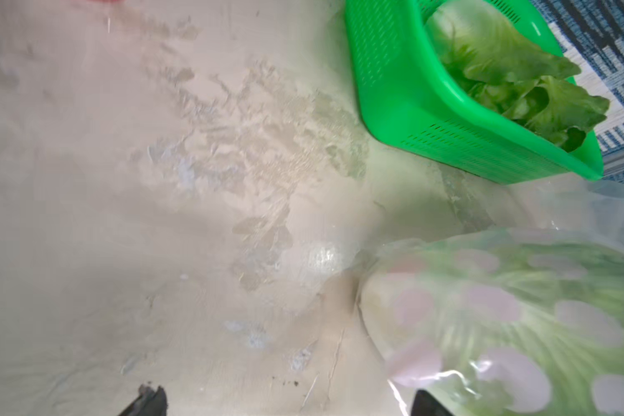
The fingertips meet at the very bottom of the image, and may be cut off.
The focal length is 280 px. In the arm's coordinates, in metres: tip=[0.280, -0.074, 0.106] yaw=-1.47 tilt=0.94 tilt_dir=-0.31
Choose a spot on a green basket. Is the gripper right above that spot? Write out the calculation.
Green basket: pixel (421, 115)
Going straight down, the gripper lands at: (217, 382)
Error right in the image ~ 0.148 m
Error up in the image ~ 0.201 m
Image right, in the arm's axes = (cos(yaw), sin(yaw)) = (cos(-1.47), sin(-1.47)) = (0.101, -0.995)
Image up, in the arm's axes = (-sin(yaw), cos(yaw)) = (0.995, 0.101)
Move = error right * image right + error up * image up = 0.148 * (0.101, -0.995) + 0.201 * (0.995, 0.101) = (0.215, -0.127) m
New position = tip + move = (0.280, -0.074) + (0.215, -0.127) = (0.495, -0.201) m
Length of the move = sqrt(0.215**2 + (-0.127)**2) = 0.250 m
Lined up (within 0.02 m)? 0.250 >= 0.02, so no
